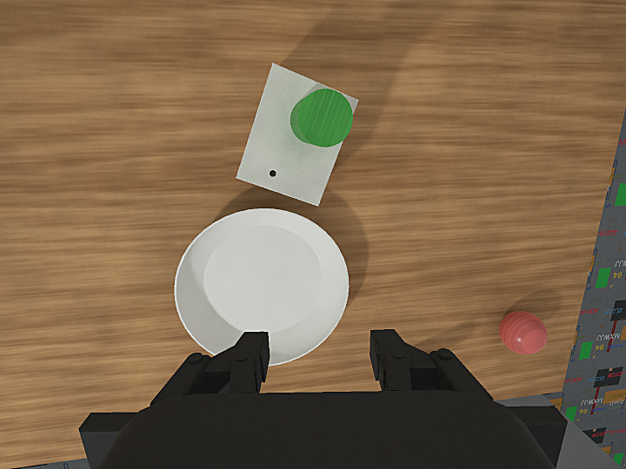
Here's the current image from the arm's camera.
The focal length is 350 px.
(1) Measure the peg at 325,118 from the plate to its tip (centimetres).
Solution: 4.6
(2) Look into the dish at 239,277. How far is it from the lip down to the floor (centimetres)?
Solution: 2.2
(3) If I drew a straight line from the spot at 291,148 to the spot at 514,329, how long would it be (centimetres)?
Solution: 28.6
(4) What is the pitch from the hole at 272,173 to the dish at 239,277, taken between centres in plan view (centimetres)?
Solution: 10.5
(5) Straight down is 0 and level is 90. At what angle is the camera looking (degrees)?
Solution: 19
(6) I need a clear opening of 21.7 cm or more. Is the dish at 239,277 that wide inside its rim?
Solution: no
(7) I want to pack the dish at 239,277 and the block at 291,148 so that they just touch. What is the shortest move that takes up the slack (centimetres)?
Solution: 1.6
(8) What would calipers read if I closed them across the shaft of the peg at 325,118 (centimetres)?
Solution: 3.0
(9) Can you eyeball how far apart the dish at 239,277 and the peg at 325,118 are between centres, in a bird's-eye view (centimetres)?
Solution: 14.4
